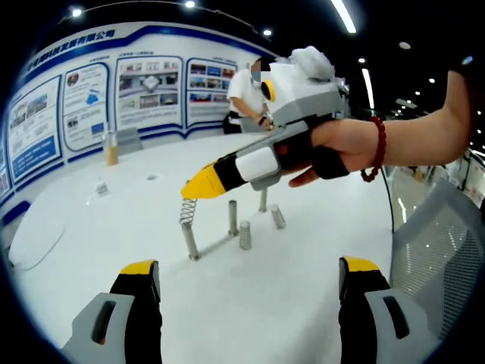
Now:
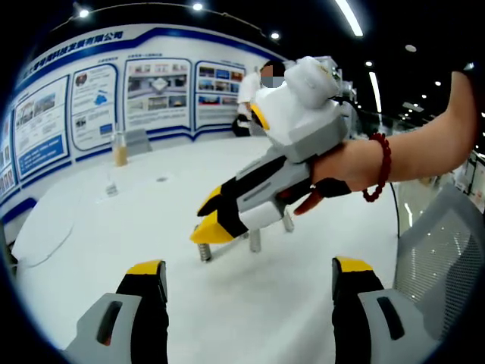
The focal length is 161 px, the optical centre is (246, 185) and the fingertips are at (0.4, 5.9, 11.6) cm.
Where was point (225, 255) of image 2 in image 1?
[215, 253]
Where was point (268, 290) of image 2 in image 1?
[261, 287]
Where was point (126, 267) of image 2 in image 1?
[119, 267]
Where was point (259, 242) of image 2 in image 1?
[249, 240]
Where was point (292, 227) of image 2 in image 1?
[283, 223]
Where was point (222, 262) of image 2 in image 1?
[212, 259]
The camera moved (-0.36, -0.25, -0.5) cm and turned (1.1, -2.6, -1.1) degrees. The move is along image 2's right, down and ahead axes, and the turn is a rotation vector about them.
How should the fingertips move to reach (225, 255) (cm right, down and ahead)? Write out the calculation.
Match in image 1: (215, 253)
Lens distortion: small
Without the rotation = (215, 253) rotated by (-1.1, 2.6, 1.1) degrees = (221, 256)
Shift in x = 221 - 225 = -4 px, too small to triangulate
Depth by eye ≈ 21.1 cm
Right of the camera ≈ -2.9 cm
Down from the camera ≈ 9.9 cm
Offset = (right, down, depth) - fingertips = (-2.9, 9.9, 21.1) - (0.4, 5.9, 11.6) = (-3.3, 4.0, 9.5) cm
Is that point where the fingertips would close? no
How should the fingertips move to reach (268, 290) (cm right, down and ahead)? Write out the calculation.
Match in image 1: (261, 287)
Lens distortion: too large to triangulate
Depth by eye ≈ 16.0 cm
Right of the camera ≈ 2.6 cm
Down from the camera ≈ 12.3 cm
Offset = (right, down, depth) - fingertips = (2.6, 12.3, 16.0) - (0.4, 5.9, 11.6) = (2.2, 6.4, 4.4) cm
Is that point where the fingertips would close? no
